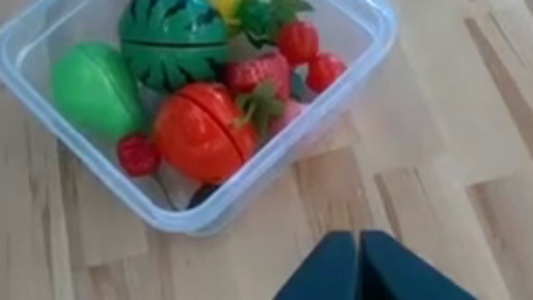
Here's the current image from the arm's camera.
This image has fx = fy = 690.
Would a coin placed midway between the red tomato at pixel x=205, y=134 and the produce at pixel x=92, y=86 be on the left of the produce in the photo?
No.

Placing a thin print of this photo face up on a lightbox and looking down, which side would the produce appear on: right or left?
Left.

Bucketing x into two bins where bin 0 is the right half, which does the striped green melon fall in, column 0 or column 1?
Column 1.

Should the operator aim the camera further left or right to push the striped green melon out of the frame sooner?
Right.

